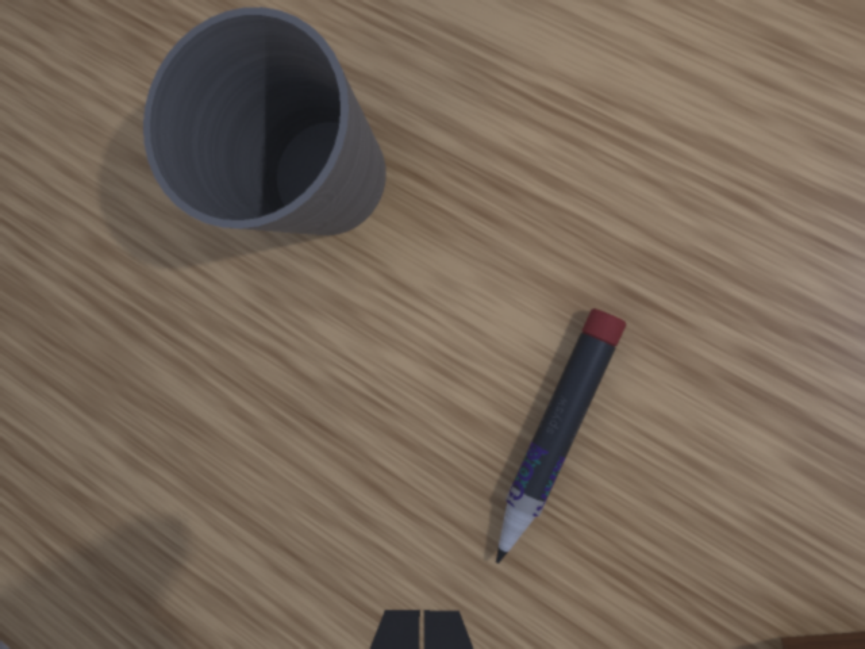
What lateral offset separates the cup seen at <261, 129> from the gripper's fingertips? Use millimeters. 76 mm to the left to line up with the cup seen at <261, 129>.
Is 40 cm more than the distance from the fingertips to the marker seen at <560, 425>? Yes.
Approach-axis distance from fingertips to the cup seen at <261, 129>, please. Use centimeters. Estimated 23.0 cm.
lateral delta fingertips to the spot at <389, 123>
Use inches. It comes to 0.6 in to the left.
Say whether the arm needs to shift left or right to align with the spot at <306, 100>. Left, I think.
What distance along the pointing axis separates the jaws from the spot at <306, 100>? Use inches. About 9.1 in along the axis.
